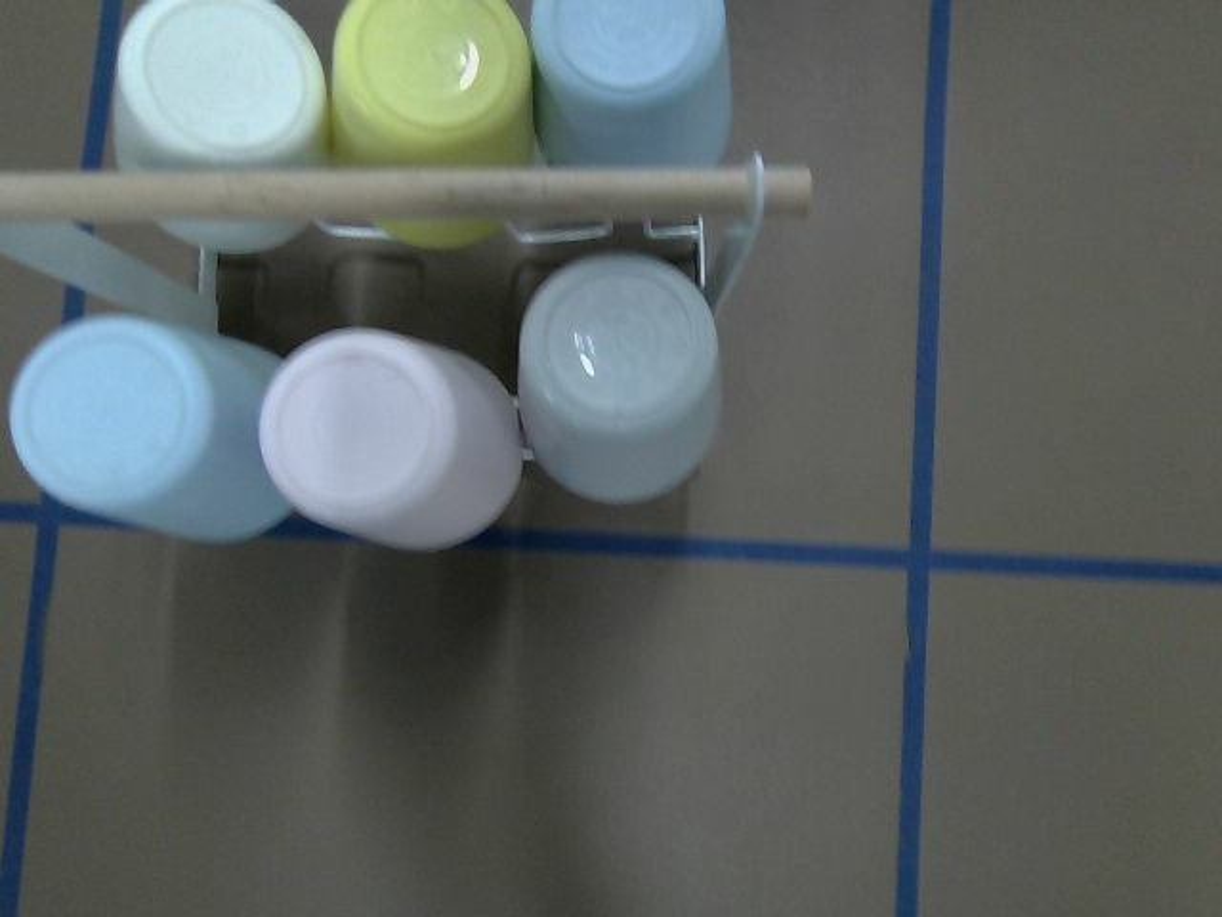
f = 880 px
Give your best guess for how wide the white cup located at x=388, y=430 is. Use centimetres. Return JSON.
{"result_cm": 5.9}
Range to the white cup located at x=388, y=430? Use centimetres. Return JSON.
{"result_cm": 24.8}
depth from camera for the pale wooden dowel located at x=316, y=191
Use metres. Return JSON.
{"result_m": 0.237}
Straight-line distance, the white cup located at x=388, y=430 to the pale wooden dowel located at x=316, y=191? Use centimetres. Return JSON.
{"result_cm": 6.7}
